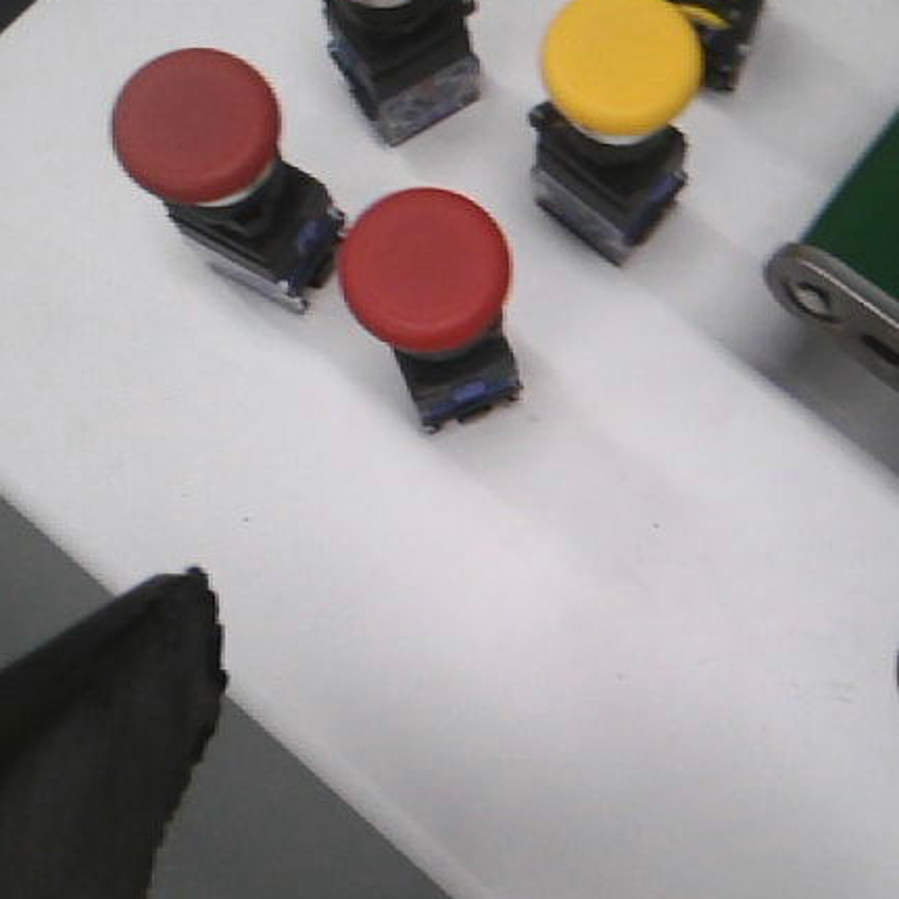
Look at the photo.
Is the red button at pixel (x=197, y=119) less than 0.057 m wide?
yep
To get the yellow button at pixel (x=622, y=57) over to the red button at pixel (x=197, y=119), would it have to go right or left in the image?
left
